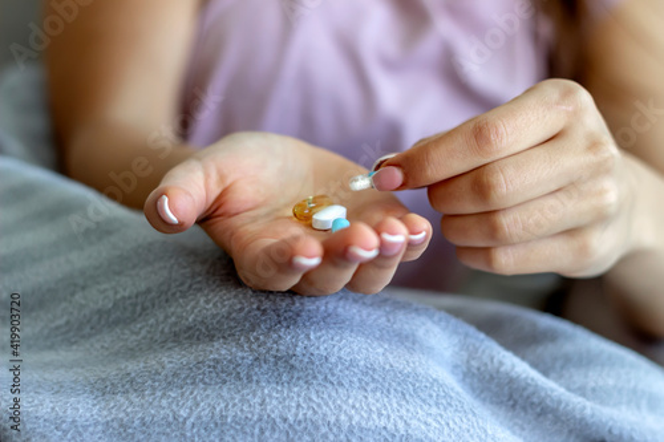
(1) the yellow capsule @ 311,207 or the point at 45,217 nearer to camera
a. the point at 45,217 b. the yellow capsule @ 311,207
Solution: b. the yellow capsule @ 311,207
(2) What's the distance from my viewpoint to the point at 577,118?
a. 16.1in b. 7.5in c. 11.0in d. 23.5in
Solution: c. 11.0in
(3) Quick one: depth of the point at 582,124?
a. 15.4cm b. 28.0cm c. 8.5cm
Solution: b. 28.0cm
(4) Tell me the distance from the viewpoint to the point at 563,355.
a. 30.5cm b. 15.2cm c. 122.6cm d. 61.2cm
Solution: a. 30.5cm
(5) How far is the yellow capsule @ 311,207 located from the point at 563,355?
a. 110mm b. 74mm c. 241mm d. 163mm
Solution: a. 110mm
